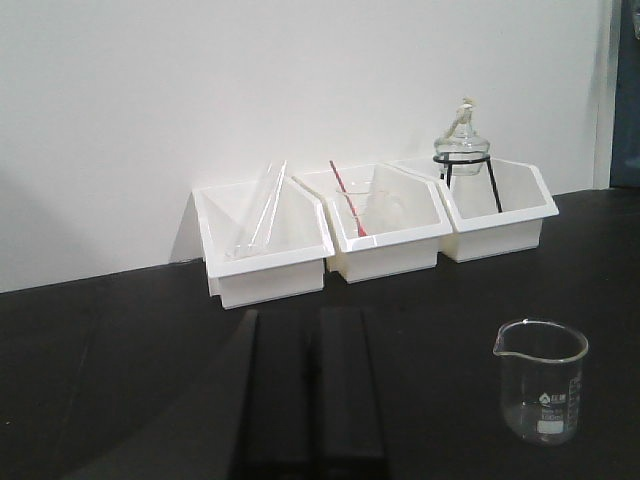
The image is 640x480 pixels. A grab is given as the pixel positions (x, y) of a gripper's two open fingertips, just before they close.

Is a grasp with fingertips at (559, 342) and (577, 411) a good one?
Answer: Yes

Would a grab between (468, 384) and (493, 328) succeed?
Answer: No

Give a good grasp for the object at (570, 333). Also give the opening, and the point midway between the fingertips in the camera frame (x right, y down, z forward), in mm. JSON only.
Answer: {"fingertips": [[487, 350], [593, 363]], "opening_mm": 74, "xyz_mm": [176, 107, 381]}

